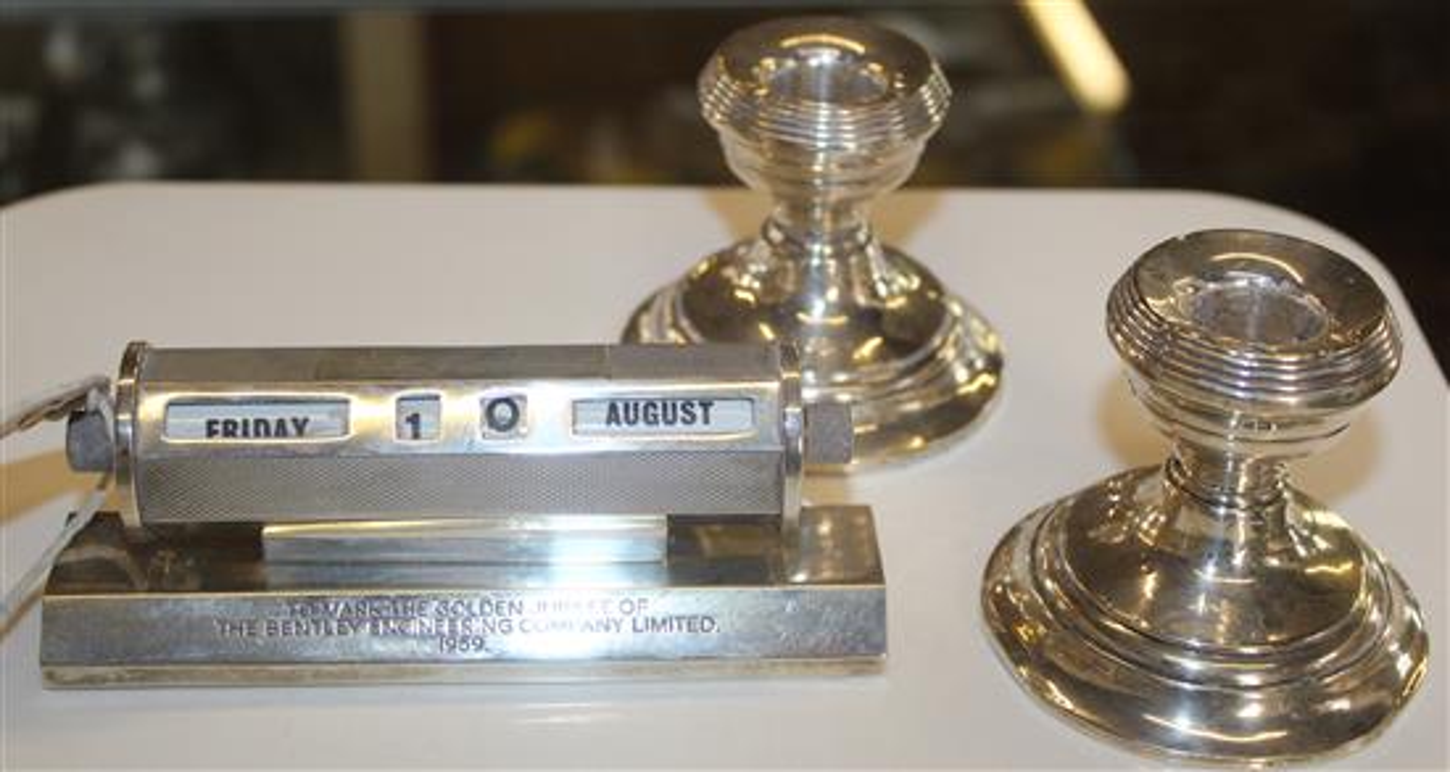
How far are the rectangular silver base at (x=467, y=609) and the ribbed candlestick rim at (x=826, y=114) from each other? Reply in plain English. The segment joining the rectangular silver base at (x=467, y=609) and the ribbed candlestick rim at (x=826, y=114) has a length of 4.7 inches.
Ranking the rectangular silver base at (x=467, y=609) and the spot at (x=931, y=204) by distance from the camera, which comes out farther? Reply in plain English. Seen from the camera, of the rectangular silver base at (x=467, y=609) and the spot at (x=931, y=204) the further one is the spot at (x=931, y=204).
Between the silver candlestick at (x=1221, y=525) and the spot at (x=1029, y=359), which is further from where the shot was taken? Reply in plain English. Seen from the camera, of the spot at (x=1029, y=359) and the silver candlestick at (x=1221, y=525) the further one is the spot at (x=1029, y=359).
Quick one: depth of the ribbed candlestick rim at (x=826, y=114)? Reply in plain English. The ribbed candlestick rim at (x=826, y=114) appears at a camera distance of 23.5 inches.
